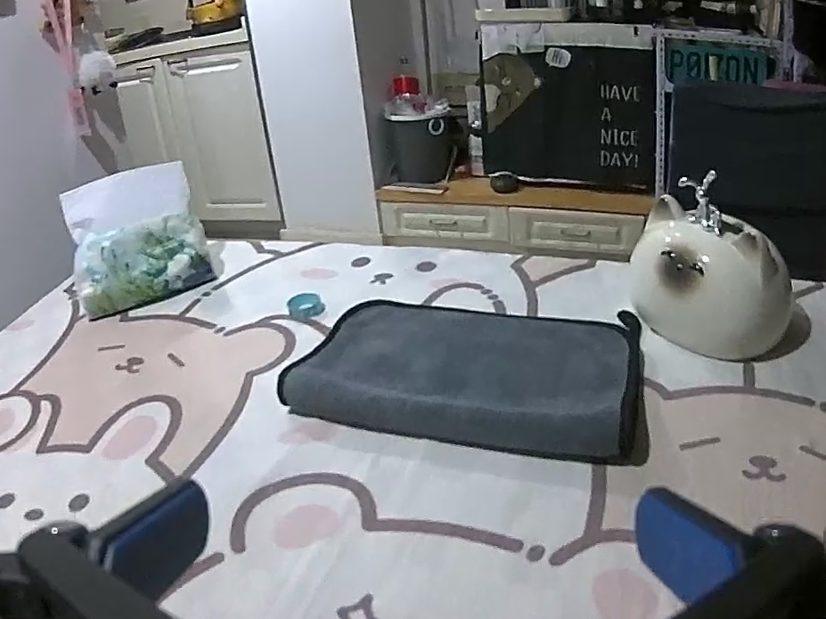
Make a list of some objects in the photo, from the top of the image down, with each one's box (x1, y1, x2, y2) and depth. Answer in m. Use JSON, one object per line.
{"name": "black trash bin", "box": [386, 106, 453, 184], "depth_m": 2.381}
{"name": "clear plastic bag", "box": [61, 163, 217, 319], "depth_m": 0.769}
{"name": "white ceramic cat ornament", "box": [630, 171, 793, 361], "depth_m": 0.556}
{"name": "gray folded towel", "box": [278, 301, 642, 461], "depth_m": 0.549}

